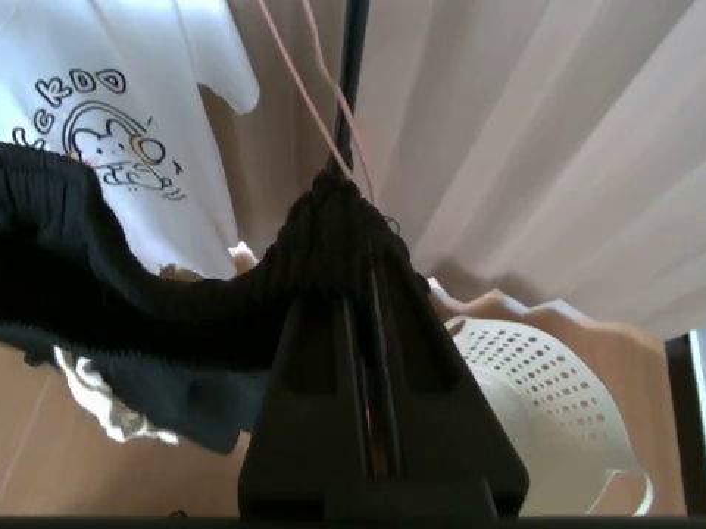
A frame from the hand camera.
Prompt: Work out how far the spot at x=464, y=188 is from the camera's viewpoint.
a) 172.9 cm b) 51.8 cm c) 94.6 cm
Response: c

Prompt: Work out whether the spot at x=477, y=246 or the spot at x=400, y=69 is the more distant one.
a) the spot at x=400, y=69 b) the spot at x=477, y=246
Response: b

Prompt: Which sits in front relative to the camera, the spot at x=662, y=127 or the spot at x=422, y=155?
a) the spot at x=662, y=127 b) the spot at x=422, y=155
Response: a

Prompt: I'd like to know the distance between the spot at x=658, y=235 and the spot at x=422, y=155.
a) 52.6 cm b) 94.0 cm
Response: a

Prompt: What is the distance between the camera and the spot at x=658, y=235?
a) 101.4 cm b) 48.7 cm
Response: a

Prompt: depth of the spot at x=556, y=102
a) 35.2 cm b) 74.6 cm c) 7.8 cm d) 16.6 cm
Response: b

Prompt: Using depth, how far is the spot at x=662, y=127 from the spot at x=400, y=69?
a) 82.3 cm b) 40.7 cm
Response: b

